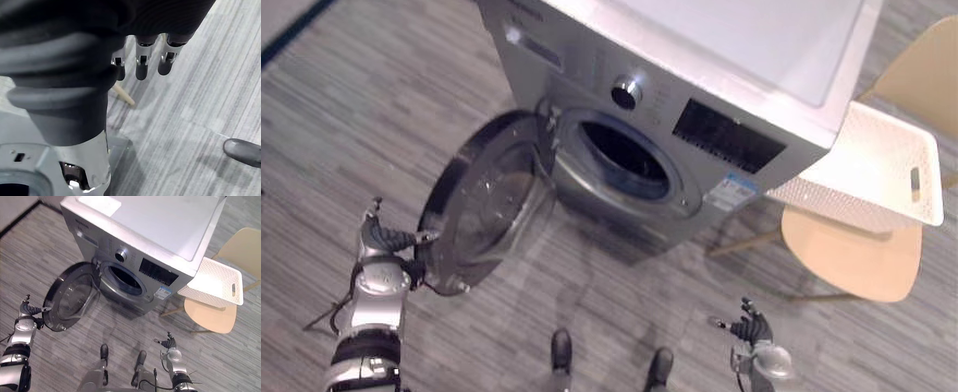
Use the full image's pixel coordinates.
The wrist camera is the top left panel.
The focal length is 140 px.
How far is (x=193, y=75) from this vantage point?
25.63 inches

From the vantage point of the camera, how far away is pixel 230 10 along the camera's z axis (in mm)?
692

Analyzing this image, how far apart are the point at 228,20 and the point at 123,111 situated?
2.028 ft

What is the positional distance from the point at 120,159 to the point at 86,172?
24.03 inches

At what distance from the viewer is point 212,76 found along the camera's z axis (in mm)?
621

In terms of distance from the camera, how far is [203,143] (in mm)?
548

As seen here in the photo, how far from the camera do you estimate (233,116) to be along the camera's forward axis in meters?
0.547

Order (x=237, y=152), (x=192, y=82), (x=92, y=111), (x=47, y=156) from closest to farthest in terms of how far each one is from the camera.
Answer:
(x=92, y=111)
(x=47, y=156)
(x=237, y=152)
(x=192, y=82)

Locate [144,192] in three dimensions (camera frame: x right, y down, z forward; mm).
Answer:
(56, 369, 551)

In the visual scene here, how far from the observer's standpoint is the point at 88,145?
6.3 centimetres

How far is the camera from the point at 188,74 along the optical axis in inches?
25.95

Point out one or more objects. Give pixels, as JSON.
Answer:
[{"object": "chair leg", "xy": [121, 94]}]

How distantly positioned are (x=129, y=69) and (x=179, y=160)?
1.621 ft

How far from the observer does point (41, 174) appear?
0.950 ft

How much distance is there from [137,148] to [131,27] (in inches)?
24.11

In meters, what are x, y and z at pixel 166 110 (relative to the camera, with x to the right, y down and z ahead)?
(0.153, 0.055, 0.638)

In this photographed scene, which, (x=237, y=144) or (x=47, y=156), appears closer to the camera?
(x=47, y=156)

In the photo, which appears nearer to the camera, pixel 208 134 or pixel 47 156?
pixel 47 156
